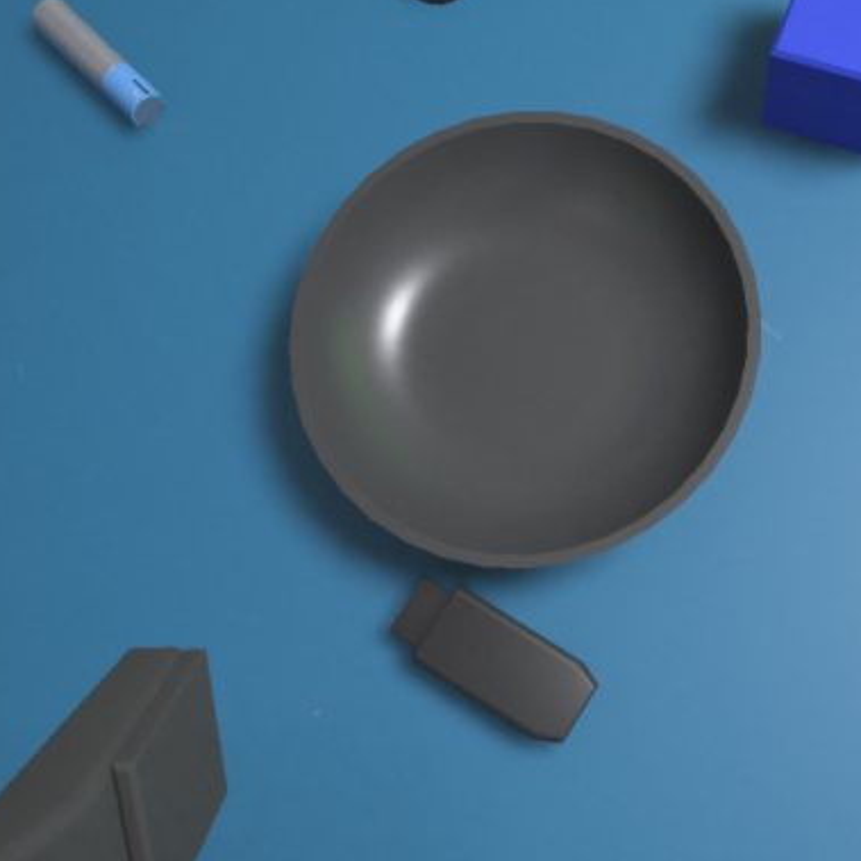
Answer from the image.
Prompt: alignment move for the cube at (850,64), in meters?
Response: 0.064 right, 0.061 up

Prompt: lateral/vertical alignment correction for the point at (7,144)
Give it in meters.
Response: 0.155 left, 0.041 up

Prompt: The plug or the battery — which is the hand nearer to?
Response: plug

Prompt: How far does the hand need to go straight ahead to be even with the bowl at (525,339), in meters?
Response: 0.191

Prompt: L/R offset to the bowl from the tips, in meters?
Response: 0.010 left

Prompt: depth from camera for the cube at (850,64)
Give it in meters.
Response: 0.266

